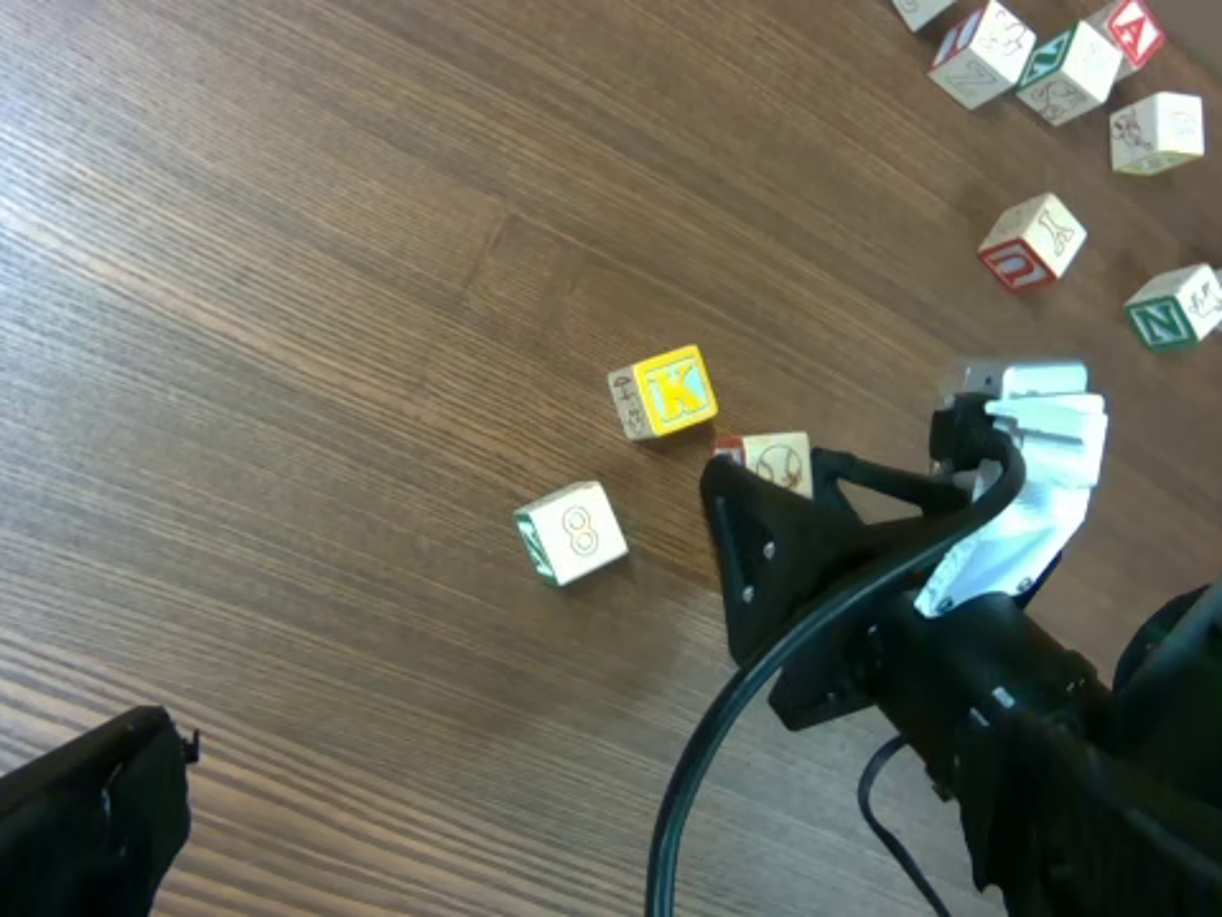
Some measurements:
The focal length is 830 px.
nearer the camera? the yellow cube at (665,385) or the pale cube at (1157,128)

the yellow cube

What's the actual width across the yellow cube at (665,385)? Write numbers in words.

four centimetres

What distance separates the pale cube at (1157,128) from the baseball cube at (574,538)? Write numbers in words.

thirty-seven centimetres

